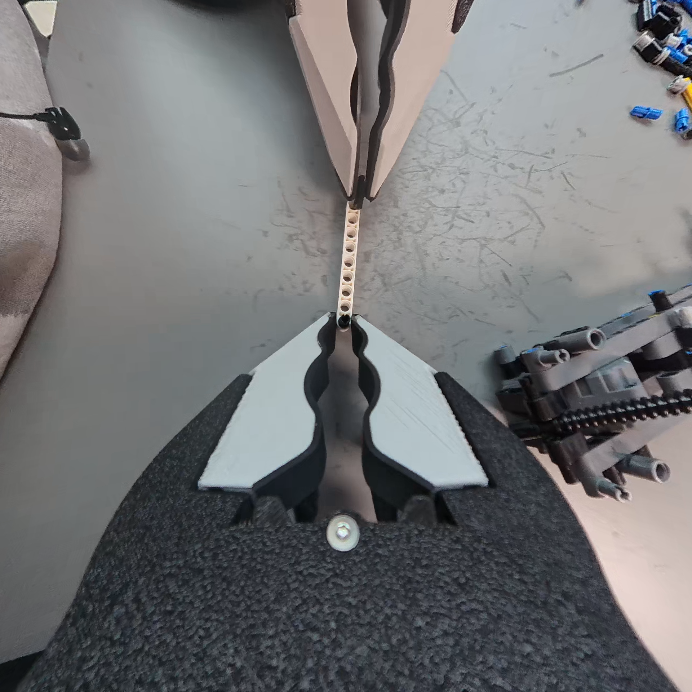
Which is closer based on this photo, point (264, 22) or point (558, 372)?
point (558, 372)

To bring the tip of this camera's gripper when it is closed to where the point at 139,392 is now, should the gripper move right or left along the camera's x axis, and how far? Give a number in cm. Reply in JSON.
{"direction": "left", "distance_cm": 10.2}

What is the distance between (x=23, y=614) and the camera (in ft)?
0.415

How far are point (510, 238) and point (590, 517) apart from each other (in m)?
0.158

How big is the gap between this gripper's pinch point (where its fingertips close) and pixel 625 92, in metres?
0.240

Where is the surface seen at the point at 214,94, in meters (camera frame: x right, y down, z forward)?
(-0.075, -0.143, 0.165)

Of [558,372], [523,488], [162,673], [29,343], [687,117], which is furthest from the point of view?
[687,117]

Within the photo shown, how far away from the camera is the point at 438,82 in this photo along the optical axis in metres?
0.179

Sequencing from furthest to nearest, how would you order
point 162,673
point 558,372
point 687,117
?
point 687,117, point 558,372, point 162,673

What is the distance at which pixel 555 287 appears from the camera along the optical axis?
16.9 cm

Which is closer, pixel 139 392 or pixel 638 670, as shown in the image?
pixel 638 670

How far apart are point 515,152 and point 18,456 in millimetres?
309

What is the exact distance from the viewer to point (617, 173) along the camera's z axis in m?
0.182

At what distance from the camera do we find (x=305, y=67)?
11.6 cm

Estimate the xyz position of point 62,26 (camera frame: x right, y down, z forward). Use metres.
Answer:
(-0.158, -0.178, 0.162)

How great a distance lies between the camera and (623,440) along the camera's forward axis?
10.7 cm

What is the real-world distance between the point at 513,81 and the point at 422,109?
6.4cm

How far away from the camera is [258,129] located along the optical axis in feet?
0.541

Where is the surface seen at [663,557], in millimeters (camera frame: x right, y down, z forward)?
(169, 112, 154)

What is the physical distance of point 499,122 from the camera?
179 millimetres

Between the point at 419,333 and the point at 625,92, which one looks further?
the point at 625,92

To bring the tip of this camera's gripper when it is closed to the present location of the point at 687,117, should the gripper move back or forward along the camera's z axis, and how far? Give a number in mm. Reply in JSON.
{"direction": "forward", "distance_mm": 32}

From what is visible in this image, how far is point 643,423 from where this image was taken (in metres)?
0.109

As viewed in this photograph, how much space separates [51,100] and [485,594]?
269mm

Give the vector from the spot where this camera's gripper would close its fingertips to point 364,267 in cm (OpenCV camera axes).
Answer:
(1.0, -2.9, 0.8)

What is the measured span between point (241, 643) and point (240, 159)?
194 mm
